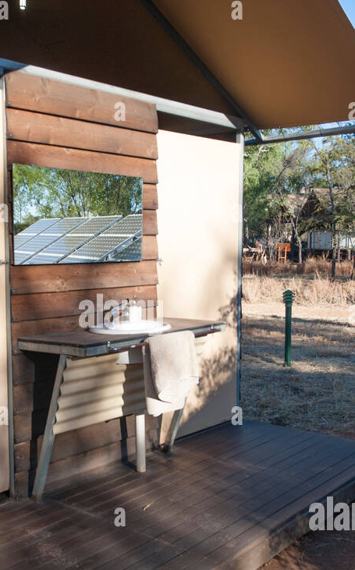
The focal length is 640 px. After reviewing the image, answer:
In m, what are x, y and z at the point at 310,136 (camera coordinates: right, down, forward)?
(0.89, -1.00, 4.59)

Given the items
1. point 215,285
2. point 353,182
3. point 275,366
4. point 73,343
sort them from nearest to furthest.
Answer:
point 73,343 → point 215,285 → point 275,366 → point 353,182

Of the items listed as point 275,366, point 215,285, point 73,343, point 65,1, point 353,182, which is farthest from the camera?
point 353,182

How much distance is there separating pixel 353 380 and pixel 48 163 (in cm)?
490

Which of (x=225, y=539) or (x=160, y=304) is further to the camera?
(x=160, y=304)

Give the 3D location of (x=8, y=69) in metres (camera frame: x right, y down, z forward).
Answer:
(-0.80, -1.01, 3.08)

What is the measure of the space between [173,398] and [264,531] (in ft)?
2.56

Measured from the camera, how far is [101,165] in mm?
3565

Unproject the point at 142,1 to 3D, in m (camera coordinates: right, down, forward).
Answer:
(-0.21, -1.62, 3.87)

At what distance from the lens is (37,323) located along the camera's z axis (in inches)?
126

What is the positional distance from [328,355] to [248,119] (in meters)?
4.48

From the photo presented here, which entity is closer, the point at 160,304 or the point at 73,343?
the point at 73,343

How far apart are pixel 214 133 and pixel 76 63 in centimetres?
126

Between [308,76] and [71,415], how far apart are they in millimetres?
2552

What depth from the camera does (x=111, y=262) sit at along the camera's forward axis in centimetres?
364

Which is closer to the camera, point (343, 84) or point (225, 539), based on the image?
point (225, 539)

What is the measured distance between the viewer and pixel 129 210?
12.3 feet

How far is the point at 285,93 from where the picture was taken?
4459 mm

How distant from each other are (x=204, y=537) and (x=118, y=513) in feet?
1.45

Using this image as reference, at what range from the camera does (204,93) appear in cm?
462

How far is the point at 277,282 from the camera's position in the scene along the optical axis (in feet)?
53.7

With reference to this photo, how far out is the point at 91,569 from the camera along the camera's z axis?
2.42 meters

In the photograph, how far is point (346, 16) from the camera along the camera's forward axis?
3.56 m
